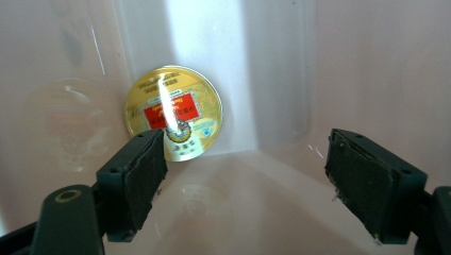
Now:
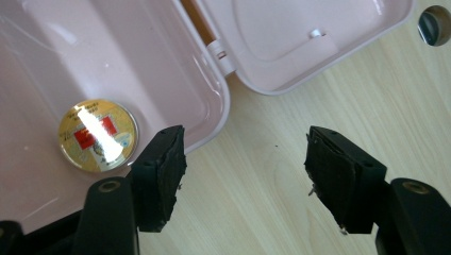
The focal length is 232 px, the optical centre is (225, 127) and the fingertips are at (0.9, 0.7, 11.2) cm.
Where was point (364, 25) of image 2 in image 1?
out of view
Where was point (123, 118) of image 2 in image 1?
[210, 99]
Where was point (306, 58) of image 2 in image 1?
out of view
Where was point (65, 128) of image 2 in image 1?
[133, 100]
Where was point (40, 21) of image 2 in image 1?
out of view
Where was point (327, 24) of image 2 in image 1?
out of view
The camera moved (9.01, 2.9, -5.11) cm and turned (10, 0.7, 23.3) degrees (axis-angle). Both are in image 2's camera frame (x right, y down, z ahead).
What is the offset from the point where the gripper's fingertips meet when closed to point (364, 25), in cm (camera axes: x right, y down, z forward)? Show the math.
Match in image 1: out of view, so can't triangulate
Estimated depth ≈ 18.0 cm
Right of the camera = (x - centre x) × depth / focal length = (364 - 225) × 18.0 / 232 = 10.8 cm
Down from the camera = (y - centre y) × depth / focal length = (25 - 127) × 18.0 / 232 = -7.9 cm
From the fingertips = (right, down, depth) - fingertips = (10.8, -7.9, 18.0) - (0.9, 0.7, 11.2) = (9.9, -8.6, 6.8) cm
Between the fingers? no
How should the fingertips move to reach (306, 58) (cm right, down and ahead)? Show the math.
Match in image 1: out of view, so can't triangulate
Estimated depth ≈ 16.2 cm
Right of the camera = (x - centre x) × depth / focal length = (306 - 225) × 16.2 / 232 = 5.7 cm
Down from the camera = (y - centre y) × depth / focal length = (58 - 127) × 16.2 / 232 = -4.8 cm
From the fingertips = (right, down, depth) - fingertips = (5.7, -4.8, 16.2) - (0.9, 0.7, 11.2) = (4.8, -5.5, 5.0) cm
Between the fingers? no
